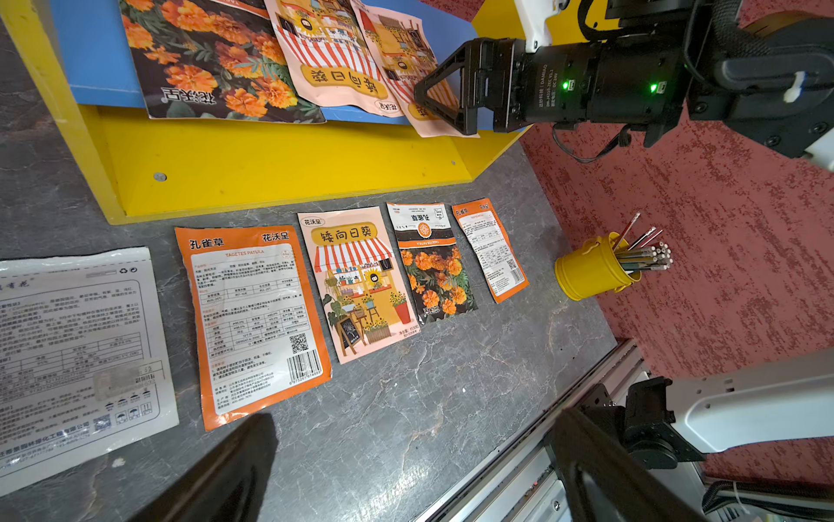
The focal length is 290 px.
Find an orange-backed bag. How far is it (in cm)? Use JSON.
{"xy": [262, 349], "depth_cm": 27.9}
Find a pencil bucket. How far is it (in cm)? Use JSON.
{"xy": [589, 270], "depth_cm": 55.5}
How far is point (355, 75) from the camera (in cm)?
27.5
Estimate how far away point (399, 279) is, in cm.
39.4
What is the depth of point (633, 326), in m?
0.674
